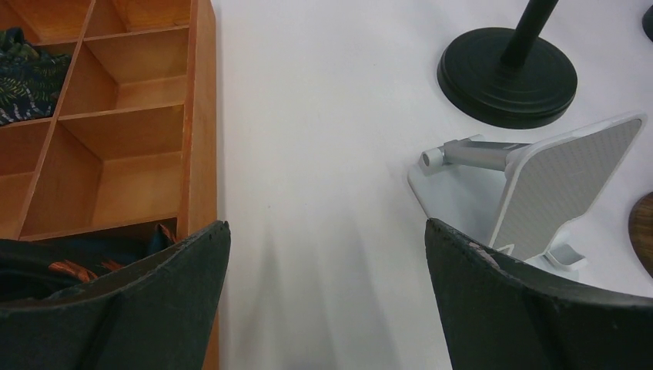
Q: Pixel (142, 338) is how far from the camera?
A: 79 millimetres
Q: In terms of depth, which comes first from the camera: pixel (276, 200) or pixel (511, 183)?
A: pixel (511, 183)
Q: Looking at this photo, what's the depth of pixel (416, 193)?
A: 231 millimetres
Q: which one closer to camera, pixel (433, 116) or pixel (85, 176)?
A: pixel (85, 176)
